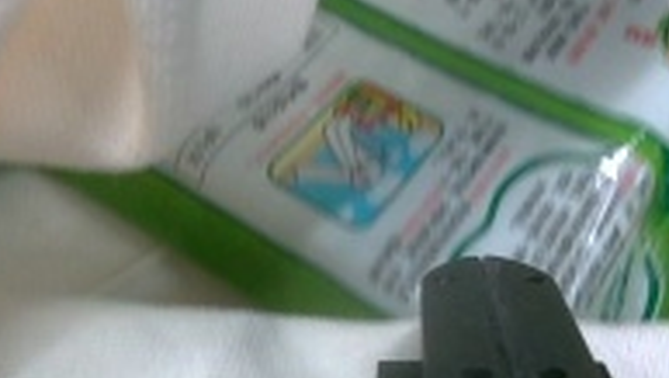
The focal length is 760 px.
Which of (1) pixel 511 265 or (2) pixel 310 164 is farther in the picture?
(2) pixel 310 164

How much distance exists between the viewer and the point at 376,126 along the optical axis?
13.6 centimetres

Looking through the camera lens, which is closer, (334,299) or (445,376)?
(445,376)

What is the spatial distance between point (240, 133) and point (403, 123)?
0.029 m

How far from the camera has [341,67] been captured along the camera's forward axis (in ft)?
0.464

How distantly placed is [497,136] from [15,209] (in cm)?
8.5

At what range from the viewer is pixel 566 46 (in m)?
0.140

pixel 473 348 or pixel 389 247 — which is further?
pixel 389 247

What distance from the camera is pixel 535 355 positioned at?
0.244ft

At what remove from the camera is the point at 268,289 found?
12.7 centimetres

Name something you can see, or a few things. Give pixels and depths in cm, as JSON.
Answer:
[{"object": "green-and-white printed foil packet", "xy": [490, 119], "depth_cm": 13.4}]

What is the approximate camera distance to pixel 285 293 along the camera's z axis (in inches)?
4.96

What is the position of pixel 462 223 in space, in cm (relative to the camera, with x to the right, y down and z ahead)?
(2.2, 0.6, 12.6)

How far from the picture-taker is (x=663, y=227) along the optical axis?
5.26 inches

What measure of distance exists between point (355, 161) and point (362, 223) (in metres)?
0.012

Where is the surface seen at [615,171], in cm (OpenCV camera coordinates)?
(4.9, -0.3, 12.9)

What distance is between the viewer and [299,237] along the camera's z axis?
12.7 cm
